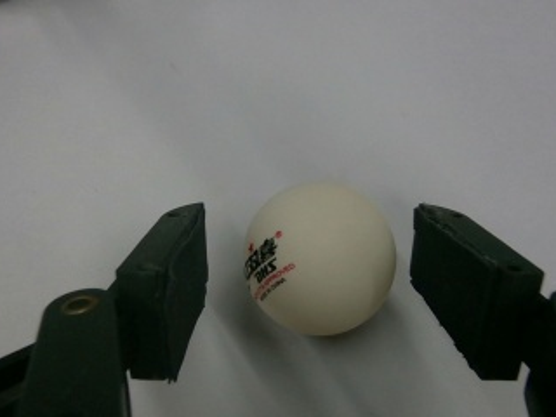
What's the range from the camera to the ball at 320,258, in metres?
Around 0.081 metres.
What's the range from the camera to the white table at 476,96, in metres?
Around 0.149 metres.
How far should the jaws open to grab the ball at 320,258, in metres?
Just about 0.035 metres.
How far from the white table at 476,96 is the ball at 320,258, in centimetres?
Roughly 11.1 centimetres in a straight line.
